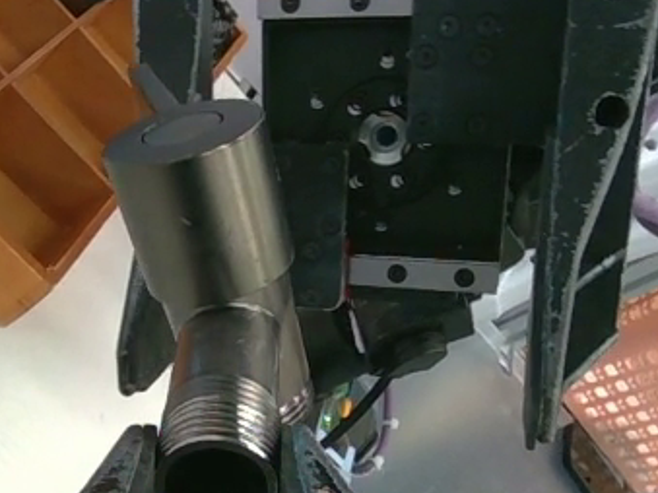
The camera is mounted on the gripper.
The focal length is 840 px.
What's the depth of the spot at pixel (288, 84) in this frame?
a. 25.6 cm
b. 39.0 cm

a. 25.6 cm

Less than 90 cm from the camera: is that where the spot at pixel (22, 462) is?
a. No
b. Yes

b. Yes

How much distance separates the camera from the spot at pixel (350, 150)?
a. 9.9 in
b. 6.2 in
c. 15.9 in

a. 9.9 in

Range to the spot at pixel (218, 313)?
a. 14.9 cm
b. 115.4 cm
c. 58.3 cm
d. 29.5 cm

a. 14.9 cm

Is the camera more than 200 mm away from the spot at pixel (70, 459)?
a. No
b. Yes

b. Yes

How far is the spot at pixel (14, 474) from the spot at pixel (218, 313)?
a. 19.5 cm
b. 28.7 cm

b. 28.7 cm

